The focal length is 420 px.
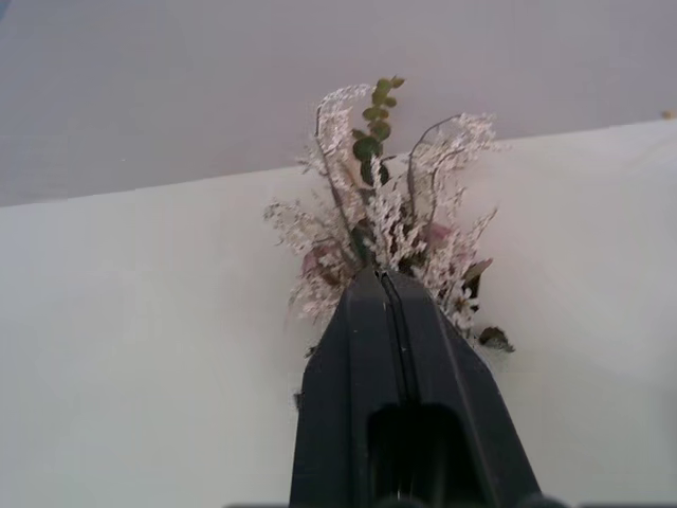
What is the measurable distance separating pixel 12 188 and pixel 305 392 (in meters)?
0.398

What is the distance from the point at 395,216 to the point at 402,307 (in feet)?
0.499

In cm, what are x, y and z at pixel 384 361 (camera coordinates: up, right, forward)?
(-1.6, 0.7, 6.4)

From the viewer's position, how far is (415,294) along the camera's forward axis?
76 millimetres

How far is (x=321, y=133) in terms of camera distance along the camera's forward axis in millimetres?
246

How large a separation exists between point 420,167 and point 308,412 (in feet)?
0.689

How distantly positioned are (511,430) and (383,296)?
0.097 ft

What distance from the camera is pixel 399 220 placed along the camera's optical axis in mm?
231

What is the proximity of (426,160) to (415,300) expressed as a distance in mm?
192

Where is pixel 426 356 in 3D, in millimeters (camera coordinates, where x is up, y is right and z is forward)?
(-16, 14, 65)

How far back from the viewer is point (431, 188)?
24.3cm

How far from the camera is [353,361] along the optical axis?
0.210 ft

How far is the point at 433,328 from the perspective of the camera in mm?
69

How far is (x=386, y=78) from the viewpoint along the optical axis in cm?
36.3

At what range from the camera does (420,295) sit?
0.249 feet

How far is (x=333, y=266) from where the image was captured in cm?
22.8

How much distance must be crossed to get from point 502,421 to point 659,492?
8.54 inches

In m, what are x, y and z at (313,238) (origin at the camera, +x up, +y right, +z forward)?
(0.010, -0.014, 0.238)
